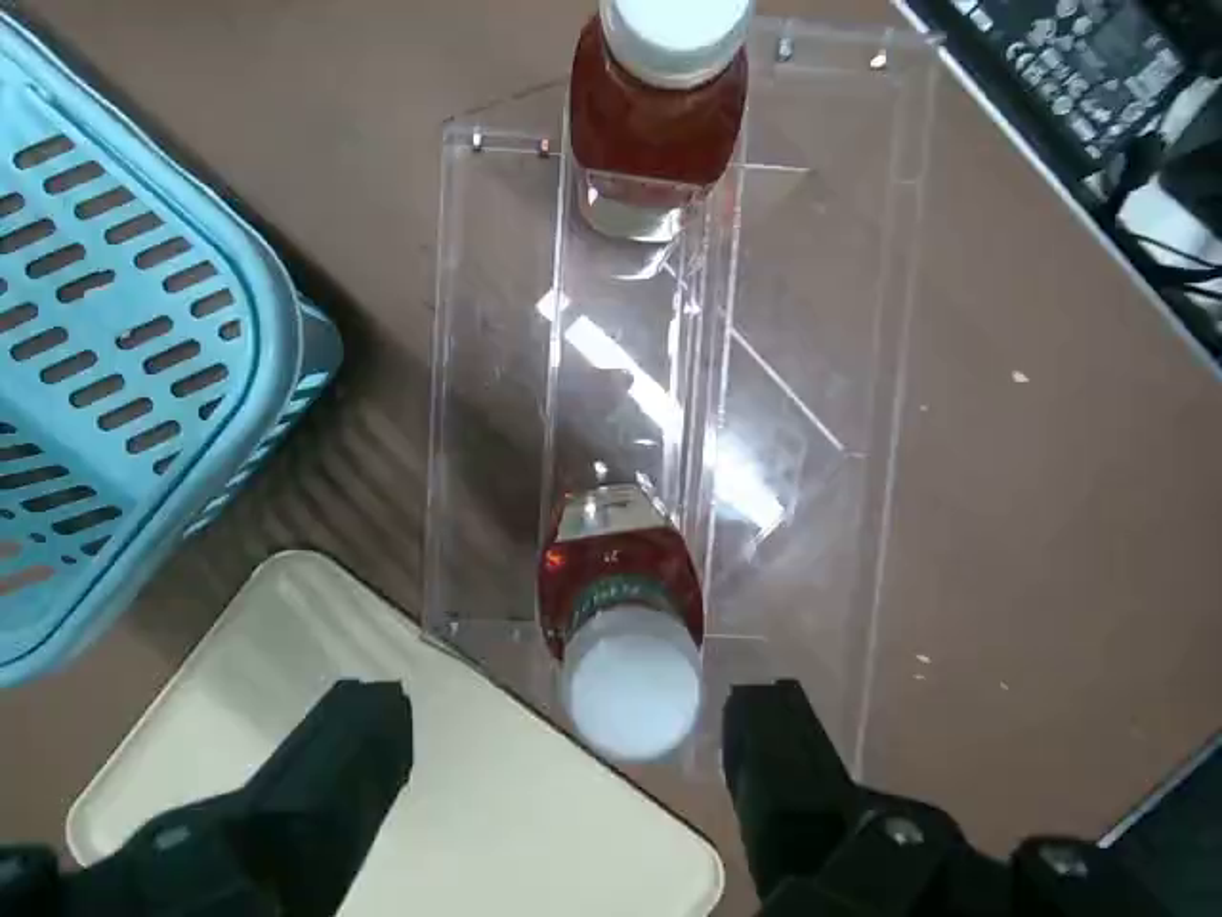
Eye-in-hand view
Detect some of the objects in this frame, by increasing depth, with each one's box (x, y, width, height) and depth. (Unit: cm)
- bottle with white cap: [569, 0, 183, 243], 21.1 cm
- bottle with white cap: [538, 483, 167, 277], 22.7 cm
- black circuit board: [951, 0, 235, 166], 44.7 cm
- blue plastic basket: [0, 13, 342, 671], 45.4 cm
- clear acrylic stand: [426, 19, 510, 793], 47.1 cm
- beige plastic tray: [67, 552, 657, 365], 49.5 cm

